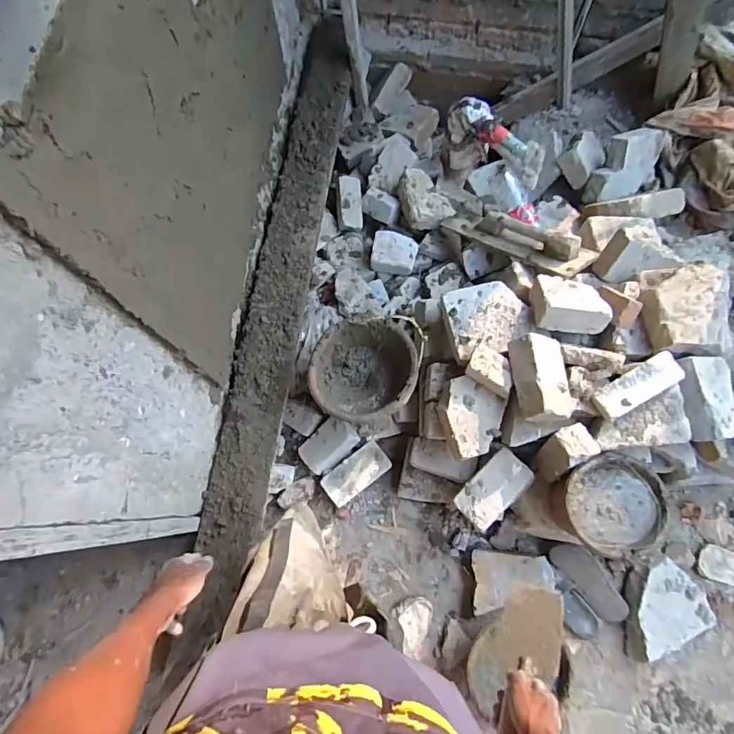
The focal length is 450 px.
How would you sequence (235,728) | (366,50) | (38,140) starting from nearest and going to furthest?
(235,728)
(38,140)
(366,50)

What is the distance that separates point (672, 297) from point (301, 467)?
1044 mm

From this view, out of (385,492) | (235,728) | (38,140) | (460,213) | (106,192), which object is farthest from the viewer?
(460,213)

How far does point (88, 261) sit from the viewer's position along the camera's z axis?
2.160ft

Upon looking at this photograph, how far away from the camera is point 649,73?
5.168 feet

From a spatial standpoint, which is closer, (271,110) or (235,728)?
(235,728)

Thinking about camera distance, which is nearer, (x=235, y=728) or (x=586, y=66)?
(x=235, y=728)

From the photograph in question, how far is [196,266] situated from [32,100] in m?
0.488

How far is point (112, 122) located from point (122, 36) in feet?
0.436

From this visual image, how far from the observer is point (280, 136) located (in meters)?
1.548

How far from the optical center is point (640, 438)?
1025 millimetres

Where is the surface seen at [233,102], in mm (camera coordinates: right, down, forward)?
(-330, -653, 1123)

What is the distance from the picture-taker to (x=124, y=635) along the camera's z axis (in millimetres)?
439

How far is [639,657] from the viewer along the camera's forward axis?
1195 mm

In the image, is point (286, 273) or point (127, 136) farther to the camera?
point (286, 273)

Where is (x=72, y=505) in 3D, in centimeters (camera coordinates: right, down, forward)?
(-45.0, 21.3, 69.5)

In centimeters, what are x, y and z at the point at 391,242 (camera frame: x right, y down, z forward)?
(7.6, -39.3, 142.9)

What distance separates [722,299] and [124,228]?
4.207 feet

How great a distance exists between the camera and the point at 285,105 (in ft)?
5.177

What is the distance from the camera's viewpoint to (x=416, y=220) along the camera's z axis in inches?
57.34

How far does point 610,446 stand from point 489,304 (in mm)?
438

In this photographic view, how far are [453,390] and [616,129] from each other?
1.295 metres

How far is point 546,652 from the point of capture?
708mm
